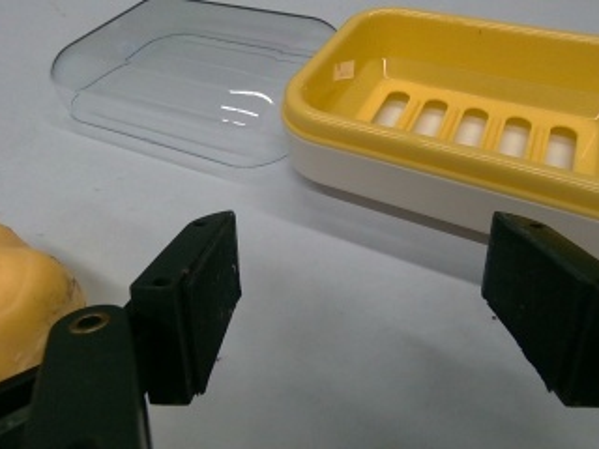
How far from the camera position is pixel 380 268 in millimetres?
135

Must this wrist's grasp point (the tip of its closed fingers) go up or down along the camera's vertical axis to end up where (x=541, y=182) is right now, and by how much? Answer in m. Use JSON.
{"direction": "up", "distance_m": 0.018}

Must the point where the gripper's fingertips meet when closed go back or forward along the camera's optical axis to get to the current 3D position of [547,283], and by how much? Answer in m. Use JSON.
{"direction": "back", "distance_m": 0.039}

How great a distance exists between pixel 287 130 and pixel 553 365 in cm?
10.5

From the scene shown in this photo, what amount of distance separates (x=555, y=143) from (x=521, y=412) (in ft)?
0.356

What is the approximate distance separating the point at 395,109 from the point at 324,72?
4.0cm

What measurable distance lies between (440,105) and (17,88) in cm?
22.7

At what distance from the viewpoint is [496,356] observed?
113 millimetres

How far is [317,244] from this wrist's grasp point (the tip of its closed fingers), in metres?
0.034

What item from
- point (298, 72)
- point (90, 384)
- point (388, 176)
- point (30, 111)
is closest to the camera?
point (90, 384)

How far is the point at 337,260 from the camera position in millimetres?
139

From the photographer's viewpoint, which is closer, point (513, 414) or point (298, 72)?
point (513, 414)

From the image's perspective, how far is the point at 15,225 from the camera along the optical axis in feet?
0.546

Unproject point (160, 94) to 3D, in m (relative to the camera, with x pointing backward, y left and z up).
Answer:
(-0.217, 0.072, 0.068)

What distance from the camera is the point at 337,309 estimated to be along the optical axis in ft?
0.417

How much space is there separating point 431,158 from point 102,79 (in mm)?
196

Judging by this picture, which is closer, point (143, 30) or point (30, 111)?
point (30, 111)

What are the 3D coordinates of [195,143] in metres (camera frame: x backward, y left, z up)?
(-0.188, 0.046, 0.037)

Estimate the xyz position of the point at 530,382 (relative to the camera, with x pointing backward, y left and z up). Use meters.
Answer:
(-0.107, -0.064, -0.043)

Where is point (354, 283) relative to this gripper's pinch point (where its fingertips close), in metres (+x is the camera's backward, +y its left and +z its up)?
(-0.021, -0.002, -0.013)

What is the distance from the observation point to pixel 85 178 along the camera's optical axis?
180 mm

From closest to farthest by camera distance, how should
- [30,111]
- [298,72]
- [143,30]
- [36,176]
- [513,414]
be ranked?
[513,414]
[298,72]
[36,176]
[30,111]
[143,30]

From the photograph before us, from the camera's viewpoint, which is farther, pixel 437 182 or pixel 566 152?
pixel 566 152

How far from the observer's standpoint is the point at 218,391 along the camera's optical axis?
0.115 metres

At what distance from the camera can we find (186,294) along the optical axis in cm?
6.8

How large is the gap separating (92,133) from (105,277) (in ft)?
0.291

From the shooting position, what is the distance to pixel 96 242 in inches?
6.15
